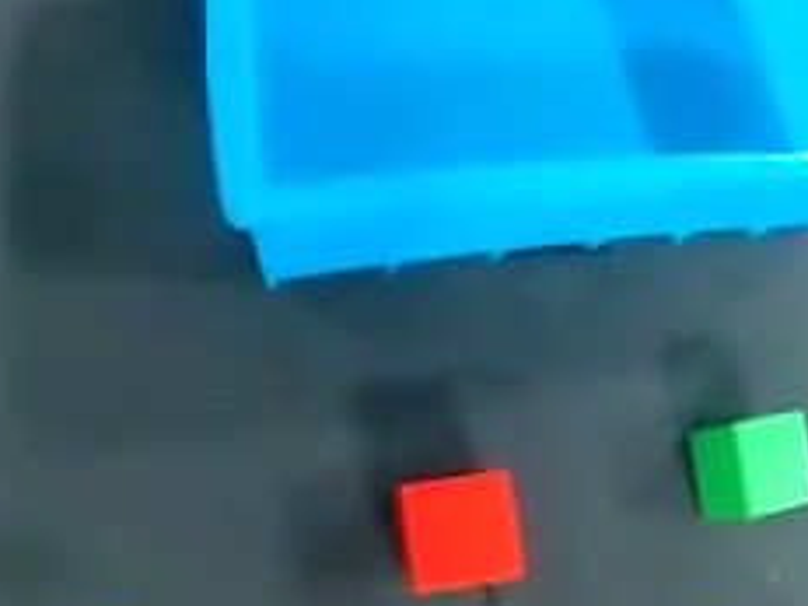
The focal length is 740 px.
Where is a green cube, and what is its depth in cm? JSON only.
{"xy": [750, 464], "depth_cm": 20.4}
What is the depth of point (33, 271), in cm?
22.0
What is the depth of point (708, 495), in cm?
22.4
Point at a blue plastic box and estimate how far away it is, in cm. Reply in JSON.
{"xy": [526, 8], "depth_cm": 25.3}
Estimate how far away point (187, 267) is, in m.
0.23
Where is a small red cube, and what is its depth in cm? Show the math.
Pixel: (456, 523)
Endpoints: (402, 542), (516, 523)
Apparent span = sqrt((516 - 402)**2 + (542 - 523)**2) = 116 px
Physical span ~ 3.1 cm
Depth = focal length * physical span / apparent span = 740 * 3.1 / 116 = 19.8 cm
